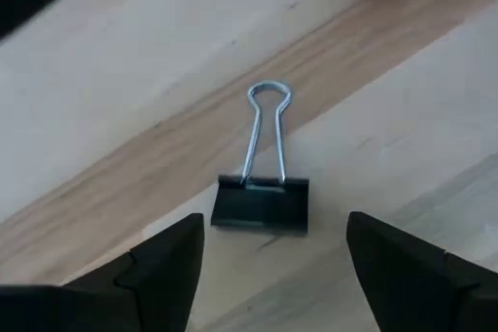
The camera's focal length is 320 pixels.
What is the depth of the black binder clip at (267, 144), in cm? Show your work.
True span ≈ 5.6 cm
Edges: (258, 231), (274, 81)
Apparent span = √((274 - 258)² + (231 - 81)²) = 151 px
Depth = focal length × true span / apparent span = 320 × 5.6 / 151 = 11.9 cm
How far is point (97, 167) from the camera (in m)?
0.128
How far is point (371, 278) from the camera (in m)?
0.090
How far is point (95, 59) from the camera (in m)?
0.131
